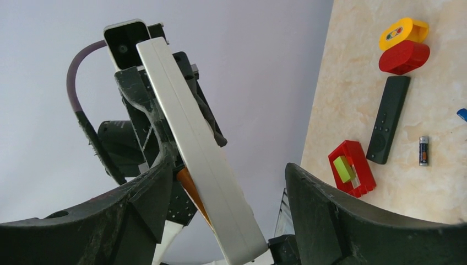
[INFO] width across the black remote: 3.5 centimeters
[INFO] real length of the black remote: 14.9 centimeters
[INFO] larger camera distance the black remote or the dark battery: the black remote
